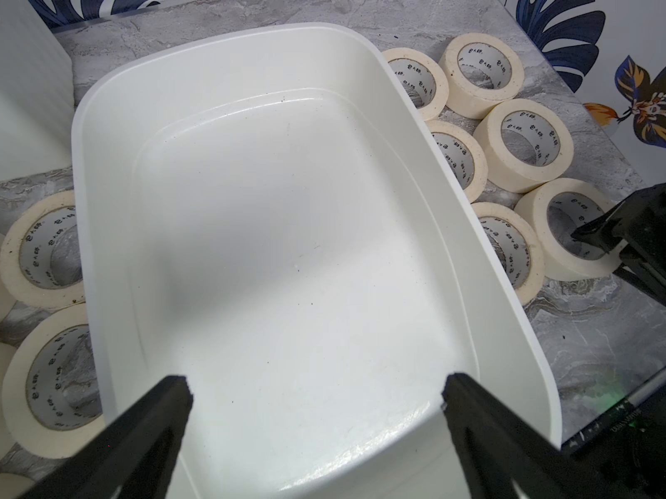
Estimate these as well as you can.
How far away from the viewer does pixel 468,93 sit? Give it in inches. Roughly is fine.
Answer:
Approximately 15 inches.
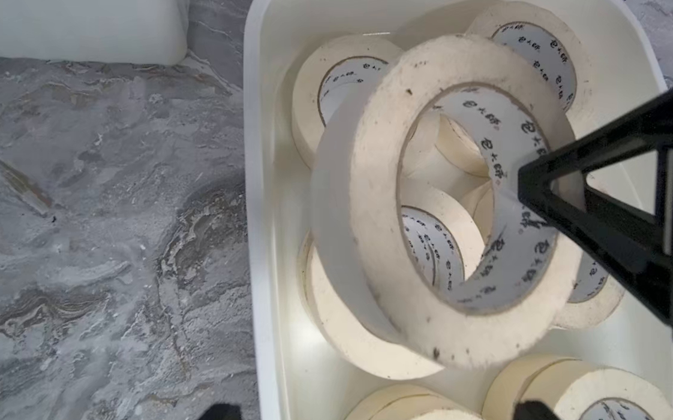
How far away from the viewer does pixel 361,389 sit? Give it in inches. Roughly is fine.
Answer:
Approximately 12 inches.
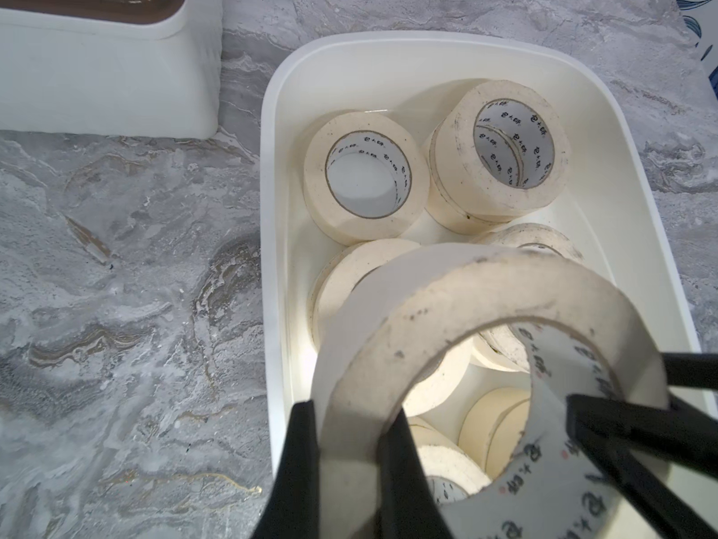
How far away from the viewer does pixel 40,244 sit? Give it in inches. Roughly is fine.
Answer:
Approximately 9 inches.
